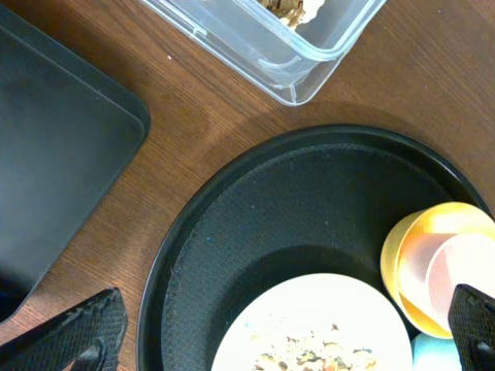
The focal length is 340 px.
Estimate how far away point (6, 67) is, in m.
0.253
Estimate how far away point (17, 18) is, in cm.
25.2
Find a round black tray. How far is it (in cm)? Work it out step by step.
Position in the image: (293, 214)
Opposite edges: (144, 294), (452, 167)
Apparent size = sqrt((452 - 144)^2 + (294 - 167)^2) = 333 px
Actual size: about 30.2 cm
Depth = focal length * actual size / apparent size = 340 * 30.2 / 333 = 30.8 cm
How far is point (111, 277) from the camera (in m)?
0.269
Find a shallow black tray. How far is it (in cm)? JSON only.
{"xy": [55, 124], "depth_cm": 26.0}
